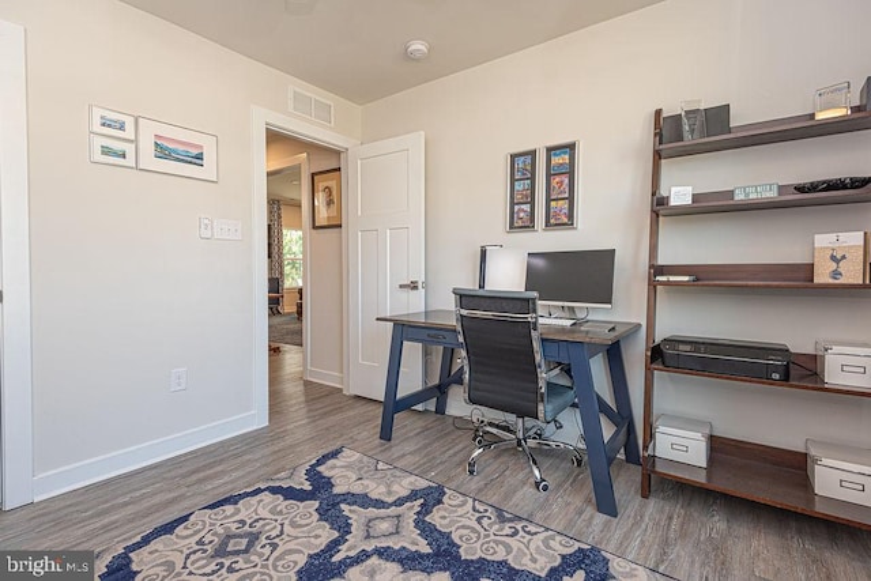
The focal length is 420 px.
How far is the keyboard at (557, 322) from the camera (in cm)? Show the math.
Endpoints: (538, 318), (580, 322)
Real size ≈ 23.6 cm
Size in pixels = √((580 − 538)² + (322 − 318)²) = 42 px
Distance = focal length × real size / size in pixels = 420 × 23.6 / 42 = 236.0 cm
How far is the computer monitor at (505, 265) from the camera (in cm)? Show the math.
Endpoints: (479, 267), (526, 267)
Real size ≈ 30.5 cm
Size in pixels = 526 − 479 = 47 px
Distance = focal length × real size / size in pixels = 420 × 30.5 / 47 = 272.6 cm
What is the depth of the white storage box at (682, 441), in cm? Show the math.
Endpoints: (653, 435), (710, 445)
Real size ≈ 27.2 cm
Size in pixels = √((710 − 653)² + (445 − 435)²) = 58 px
Distance = focal length × real size / size in pixels = 420 × 27.2 / 58 = 197.0 cm
